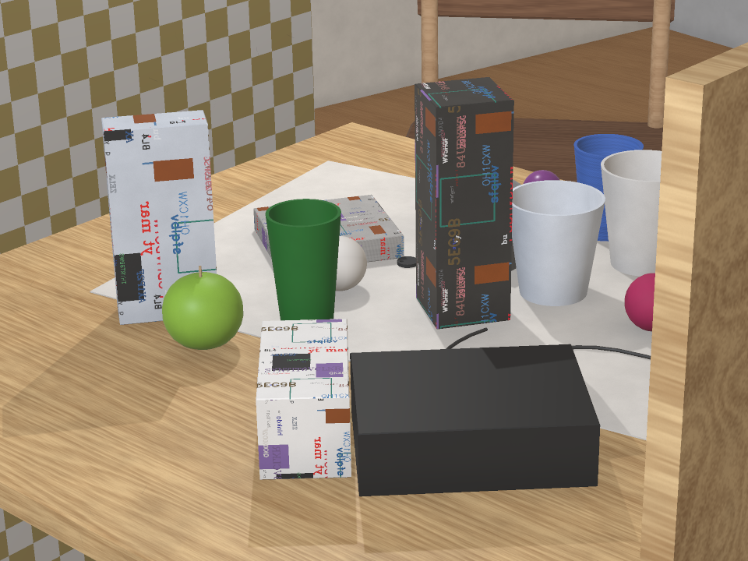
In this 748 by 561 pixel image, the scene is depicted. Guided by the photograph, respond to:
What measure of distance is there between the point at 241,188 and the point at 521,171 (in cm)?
31.3

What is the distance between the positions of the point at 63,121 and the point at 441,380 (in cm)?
68.1

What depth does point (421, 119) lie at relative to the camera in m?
1.53

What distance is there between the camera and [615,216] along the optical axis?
5.402 ft

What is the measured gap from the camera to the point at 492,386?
4.408 ft

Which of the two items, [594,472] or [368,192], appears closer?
[594,472]

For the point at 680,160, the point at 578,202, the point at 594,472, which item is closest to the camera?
the point at 680,160

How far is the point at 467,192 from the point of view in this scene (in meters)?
1.51

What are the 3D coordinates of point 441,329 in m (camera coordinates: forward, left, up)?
(1.563, -0.061, -0.044)

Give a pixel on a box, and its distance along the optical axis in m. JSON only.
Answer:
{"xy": [463, 201], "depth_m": 1.518}

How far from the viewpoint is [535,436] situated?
4.221 ft

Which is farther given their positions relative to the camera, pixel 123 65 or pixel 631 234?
pixel 123 65

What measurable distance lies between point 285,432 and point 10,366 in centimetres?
32.4

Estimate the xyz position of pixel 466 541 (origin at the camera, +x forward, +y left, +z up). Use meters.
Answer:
(1.244, -0.066, -0.187)

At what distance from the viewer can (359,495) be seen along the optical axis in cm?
129.9

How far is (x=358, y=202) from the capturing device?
1786mm

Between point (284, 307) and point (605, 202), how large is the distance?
0.34 metres

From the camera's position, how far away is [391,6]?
4.50m
